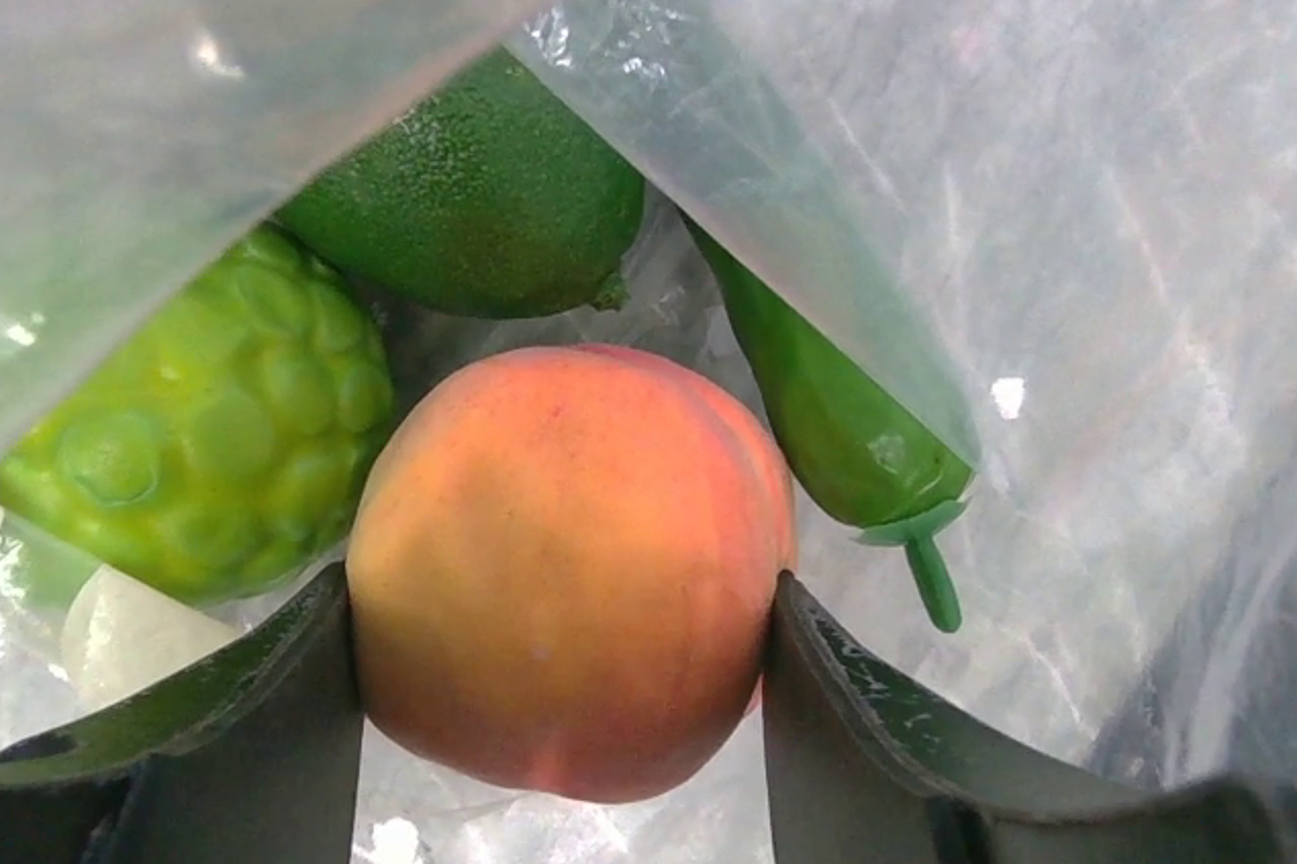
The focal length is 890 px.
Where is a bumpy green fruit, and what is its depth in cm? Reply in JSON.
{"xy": [195, 462], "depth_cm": 14.5}
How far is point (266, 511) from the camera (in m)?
0.154
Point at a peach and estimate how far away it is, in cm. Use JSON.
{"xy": [572, 548], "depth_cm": 11.3}
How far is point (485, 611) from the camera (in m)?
0.114
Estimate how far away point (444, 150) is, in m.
0.147
